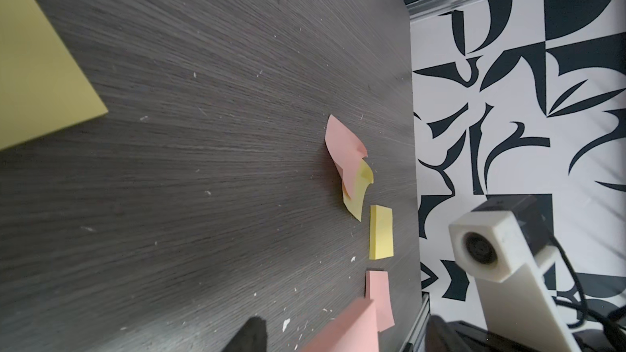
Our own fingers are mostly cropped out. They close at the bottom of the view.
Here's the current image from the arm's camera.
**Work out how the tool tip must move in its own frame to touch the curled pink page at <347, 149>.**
0.4 inches to the right, 1.0 inches down, 9.6 inches forward

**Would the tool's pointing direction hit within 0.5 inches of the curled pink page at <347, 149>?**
no

